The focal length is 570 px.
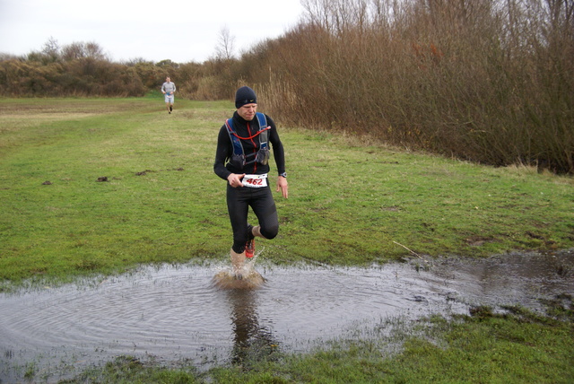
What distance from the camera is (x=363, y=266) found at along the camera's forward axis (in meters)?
7.31

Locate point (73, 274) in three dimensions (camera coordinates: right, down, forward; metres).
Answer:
(-2.61, 1.00, 6.94)

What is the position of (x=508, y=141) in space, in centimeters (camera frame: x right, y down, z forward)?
(605, -139, 1559)

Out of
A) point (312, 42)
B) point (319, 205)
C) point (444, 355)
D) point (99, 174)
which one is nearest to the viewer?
point (444, 355)

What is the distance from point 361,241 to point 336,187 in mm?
3937

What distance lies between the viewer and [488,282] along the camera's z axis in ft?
21.9

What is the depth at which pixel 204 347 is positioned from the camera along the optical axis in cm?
495

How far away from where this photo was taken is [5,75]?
64.8 meters

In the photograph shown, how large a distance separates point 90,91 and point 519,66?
6319 cm

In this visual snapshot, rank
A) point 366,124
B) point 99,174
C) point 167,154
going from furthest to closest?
point 366,124 → point 167,154 → point 99,174

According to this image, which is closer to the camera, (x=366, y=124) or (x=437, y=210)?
(x=437, y=210)

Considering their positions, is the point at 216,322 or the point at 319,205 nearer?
the point at 216,322

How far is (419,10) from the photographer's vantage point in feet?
71.1

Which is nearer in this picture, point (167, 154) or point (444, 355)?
point (444, 355)

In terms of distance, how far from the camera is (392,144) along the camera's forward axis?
1956 cm

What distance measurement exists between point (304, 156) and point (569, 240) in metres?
9.44

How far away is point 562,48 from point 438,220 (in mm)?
7641

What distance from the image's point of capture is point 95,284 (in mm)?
6617

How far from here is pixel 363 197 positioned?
11133 mm

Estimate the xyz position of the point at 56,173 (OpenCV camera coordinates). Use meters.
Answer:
(-5.60, -0.45, 13.87)

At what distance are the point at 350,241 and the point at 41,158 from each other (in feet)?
38.4

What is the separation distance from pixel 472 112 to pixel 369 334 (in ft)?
41.1

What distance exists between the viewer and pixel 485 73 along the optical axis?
15.6 meters
